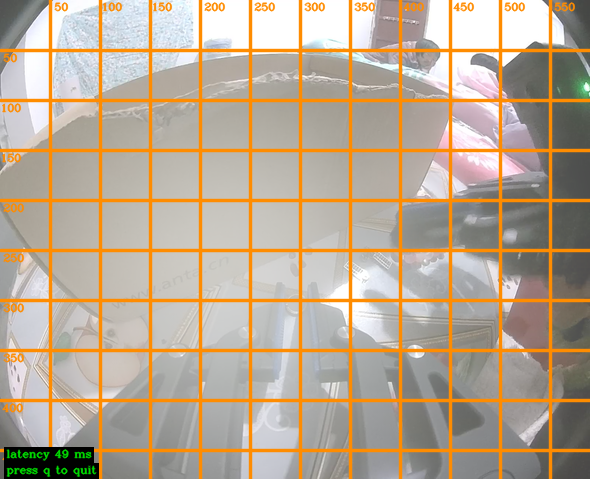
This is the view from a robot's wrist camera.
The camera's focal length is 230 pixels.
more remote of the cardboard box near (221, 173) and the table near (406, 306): table
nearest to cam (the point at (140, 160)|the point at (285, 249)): point at (140, 160)
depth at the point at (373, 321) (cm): 12.0
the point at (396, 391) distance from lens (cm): 6.2
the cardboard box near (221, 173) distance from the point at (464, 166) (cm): 33.7
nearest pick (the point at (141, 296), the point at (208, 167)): point at (208, 167)
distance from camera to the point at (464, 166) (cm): 25.7
